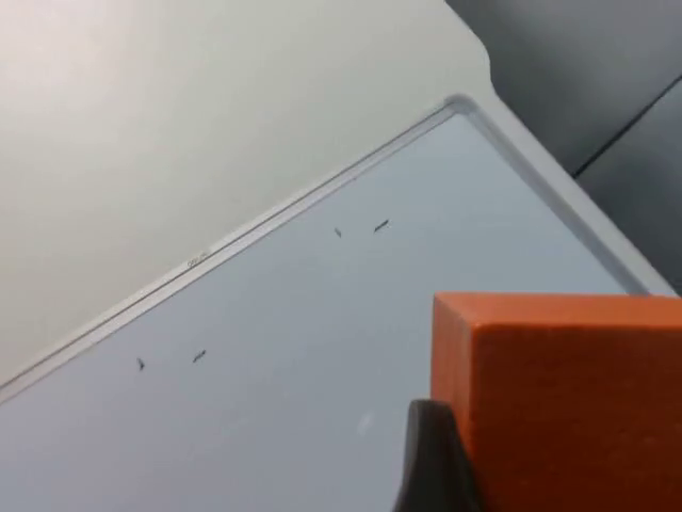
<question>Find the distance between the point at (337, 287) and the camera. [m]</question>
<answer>0.530 m</answer>
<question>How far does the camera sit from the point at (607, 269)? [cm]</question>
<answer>58.0 cm</answer>
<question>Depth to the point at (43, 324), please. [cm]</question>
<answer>48.7 cm</answer>
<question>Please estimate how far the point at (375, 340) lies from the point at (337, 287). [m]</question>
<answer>0.054 m</answer>
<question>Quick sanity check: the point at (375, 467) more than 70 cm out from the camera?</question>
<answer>no</answer>
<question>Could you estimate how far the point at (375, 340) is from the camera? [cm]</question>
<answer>52.1 cm</answer>
